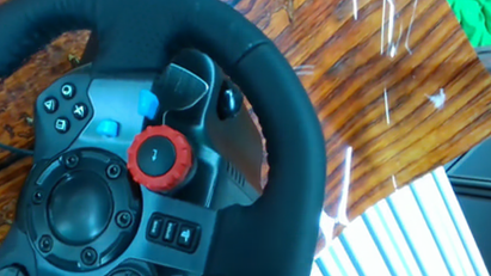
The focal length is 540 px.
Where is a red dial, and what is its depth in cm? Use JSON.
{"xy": [159, 154], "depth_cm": 28.8}
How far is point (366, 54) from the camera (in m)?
0.60
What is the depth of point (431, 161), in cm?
58.1
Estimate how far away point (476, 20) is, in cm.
148.7
